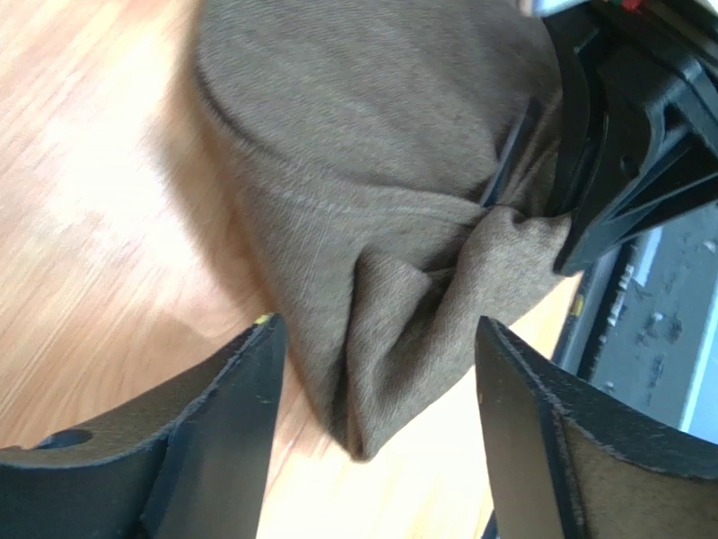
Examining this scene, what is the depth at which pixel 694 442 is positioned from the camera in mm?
75

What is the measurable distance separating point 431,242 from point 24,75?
140mm

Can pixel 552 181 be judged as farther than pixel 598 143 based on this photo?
Yes

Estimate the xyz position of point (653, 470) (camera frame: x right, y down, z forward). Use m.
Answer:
(0.029, 0.019, 0.055)

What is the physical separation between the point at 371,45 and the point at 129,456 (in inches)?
7.02

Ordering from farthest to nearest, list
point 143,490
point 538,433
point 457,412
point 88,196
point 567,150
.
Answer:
1. point 457,412
2. point 567,150
3. point 88,196
4. point 538,433
5. point 143,490

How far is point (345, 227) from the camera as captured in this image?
19.6 centimetres

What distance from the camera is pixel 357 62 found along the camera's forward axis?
20.5cm

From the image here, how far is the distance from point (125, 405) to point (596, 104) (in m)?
0.173

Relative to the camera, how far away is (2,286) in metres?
0.141

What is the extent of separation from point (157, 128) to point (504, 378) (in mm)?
114

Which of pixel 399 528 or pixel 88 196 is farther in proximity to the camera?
pixel 399 528

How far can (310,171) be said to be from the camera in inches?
7.39

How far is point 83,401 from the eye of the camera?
153 millimetres

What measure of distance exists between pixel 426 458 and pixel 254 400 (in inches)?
5.40

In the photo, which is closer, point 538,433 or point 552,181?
point 538,433

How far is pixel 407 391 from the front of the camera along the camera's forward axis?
19.8 cm

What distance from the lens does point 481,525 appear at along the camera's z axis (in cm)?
25.7

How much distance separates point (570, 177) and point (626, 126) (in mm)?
46

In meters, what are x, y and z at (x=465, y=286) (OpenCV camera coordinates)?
(0.040, 0.006, 0.215)

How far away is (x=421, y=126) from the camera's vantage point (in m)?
0.224

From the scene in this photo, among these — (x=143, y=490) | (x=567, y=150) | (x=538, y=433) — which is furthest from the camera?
(x=567, y=150)

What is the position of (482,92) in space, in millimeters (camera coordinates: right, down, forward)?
(53, -75, 244)
